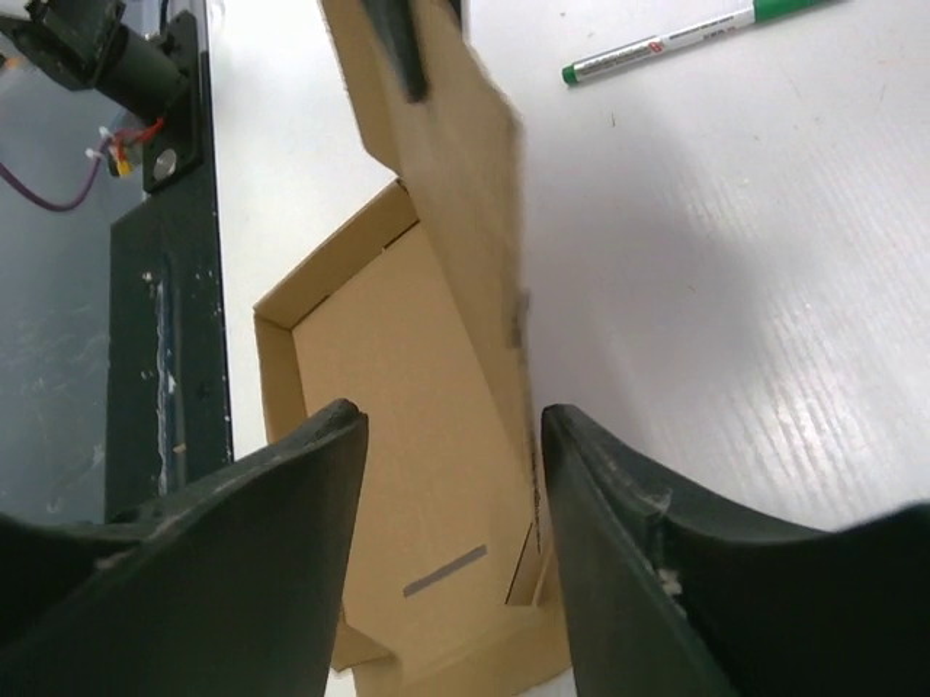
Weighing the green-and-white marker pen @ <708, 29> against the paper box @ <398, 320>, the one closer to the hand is the paper box.
